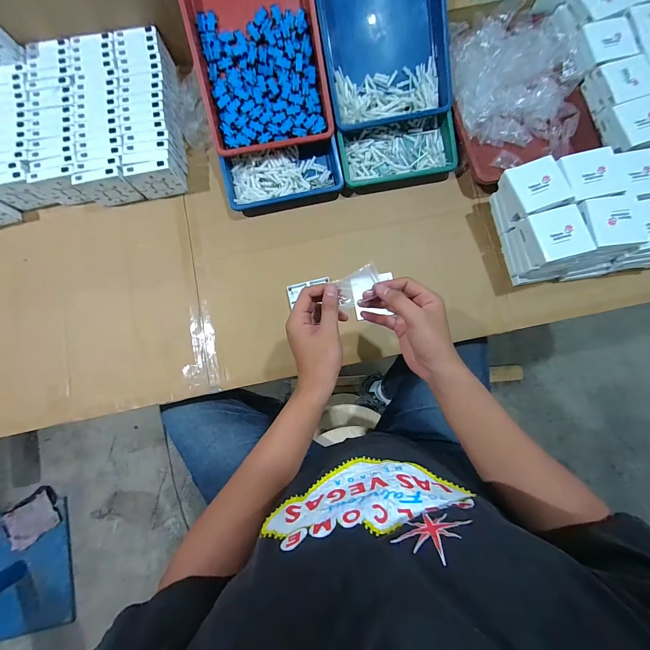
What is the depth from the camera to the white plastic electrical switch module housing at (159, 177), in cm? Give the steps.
Edges: (126, 180), (185, 171)
Physical size parallel to the image plane ~ 11.9 cm
Size in pixels = sqrt((185 - 126)**2 + (180 - 171)**2) = 60 px
Focal length ~ 300 px
Distance from the camera = focal length * physical size / size in pixels = 300 * 11.9 / 60 = 59.5 cm
